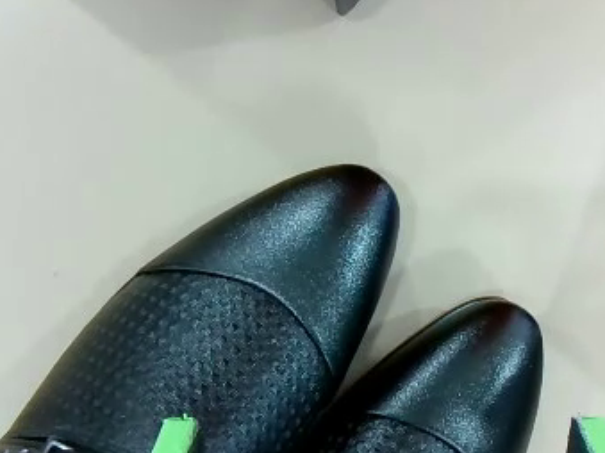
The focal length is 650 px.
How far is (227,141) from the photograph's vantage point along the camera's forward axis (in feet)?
0.887

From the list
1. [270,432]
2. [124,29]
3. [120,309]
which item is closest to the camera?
[270,432]

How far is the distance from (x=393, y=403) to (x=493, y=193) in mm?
111

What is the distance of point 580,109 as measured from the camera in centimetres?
28.5

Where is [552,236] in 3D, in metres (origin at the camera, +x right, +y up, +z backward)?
(0.110, -0.004, -0.272)

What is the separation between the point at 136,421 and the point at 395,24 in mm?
204

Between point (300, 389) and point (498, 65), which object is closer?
point (300, 389)

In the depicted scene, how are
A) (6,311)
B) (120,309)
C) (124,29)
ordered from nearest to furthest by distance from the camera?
(120,309) < (6,311) < (124,29)

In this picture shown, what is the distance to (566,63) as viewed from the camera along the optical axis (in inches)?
11.37

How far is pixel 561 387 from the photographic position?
0.853 feet

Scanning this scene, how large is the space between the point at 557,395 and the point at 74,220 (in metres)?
0.220

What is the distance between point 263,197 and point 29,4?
0.155 m

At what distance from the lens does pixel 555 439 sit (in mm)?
255

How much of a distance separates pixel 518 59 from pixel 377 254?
12.8 cm

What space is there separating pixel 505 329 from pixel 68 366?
15.6 cm

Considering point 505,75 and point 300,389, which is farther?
point 505,75

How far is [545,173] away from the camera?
277 millimetres

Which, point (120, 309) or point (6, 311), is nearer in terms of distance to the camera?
point (120, 309)

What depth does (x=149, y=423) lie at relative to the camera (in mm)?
186

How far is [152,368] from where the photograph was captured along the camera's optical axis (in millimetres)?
200

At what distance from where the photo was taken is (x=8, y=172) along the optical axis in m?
0.262

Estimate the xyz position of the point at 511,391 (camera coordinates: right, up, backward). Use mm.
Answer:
(74, -59, -219)

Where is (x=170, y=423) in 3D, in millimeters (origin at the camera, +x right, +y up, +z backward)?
(-31, -45, -143)
